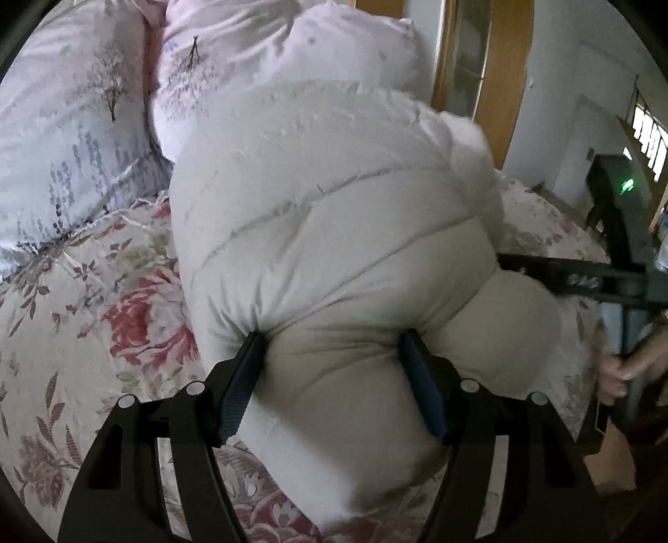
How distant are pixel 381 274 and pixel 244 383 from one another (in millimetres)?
73

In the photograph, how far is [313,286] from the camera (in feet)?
0.36

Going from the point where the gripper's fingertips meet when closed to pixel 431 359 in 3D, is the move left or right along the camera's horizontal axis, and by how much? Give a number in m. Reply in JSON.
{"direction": "right", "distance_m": 0.038}

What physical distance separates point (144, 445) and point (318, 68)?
44.4 centimetres

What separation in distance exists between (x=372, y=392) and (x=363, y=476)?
34 mm

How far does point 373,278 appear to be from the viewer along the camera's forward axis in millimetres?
111

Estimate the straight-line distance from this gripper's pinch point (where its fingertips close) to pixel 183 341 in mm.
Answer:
110

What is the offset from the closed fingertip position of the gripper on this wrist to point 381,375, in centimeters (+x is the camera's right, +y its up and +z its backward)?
(2.0, -0.7, 3.5)

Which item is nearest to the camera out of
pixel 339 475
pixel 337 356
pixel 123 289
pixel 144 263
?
pixel 339 475

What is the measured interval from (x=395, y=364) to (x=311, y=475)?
0.189 feet

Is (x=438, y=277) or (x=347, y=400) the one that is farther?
(x=438, y=277)

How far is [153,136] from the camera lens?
0.26m

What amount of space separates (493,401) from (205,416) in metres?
0.09

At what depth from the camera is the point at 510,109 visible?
1084 millimetres

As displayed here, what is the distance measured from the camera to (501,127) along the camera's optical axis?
119.2 cm

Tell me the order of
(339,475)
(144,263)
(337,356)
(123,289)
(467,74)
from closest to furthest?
(339,475) → (337,356) → (123,289) → (144,263) → (467,74)

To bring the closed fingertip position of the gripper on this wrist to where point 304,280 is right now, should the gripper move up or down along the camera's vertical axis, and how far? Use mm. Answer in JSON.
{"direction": "up", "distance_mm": 31}

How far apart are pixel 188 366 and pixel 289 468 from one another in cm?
10.1

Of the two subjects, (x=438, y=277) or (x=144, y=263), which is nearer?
(x=438, y=277)

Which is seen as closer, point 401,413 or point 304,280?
point 401,413

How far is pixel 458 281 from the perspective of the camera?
0.12 m

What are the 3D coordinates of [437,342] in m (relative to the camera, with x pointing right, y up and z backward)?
(0.050, -0.034, -0.112)

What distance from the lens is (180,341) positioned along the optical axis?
156 millimetres

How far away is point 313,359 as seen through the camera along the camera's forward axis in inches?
3.89

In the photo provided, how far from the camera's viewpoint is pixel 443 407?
0.219 ft

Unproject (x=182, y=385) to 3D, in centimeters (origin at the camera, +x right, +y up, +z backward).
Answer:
(-9.6, -7.3, -13.3)

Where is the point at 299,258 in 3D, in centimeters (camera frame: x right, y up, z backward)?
(-1.5, 0.6, -11.3)
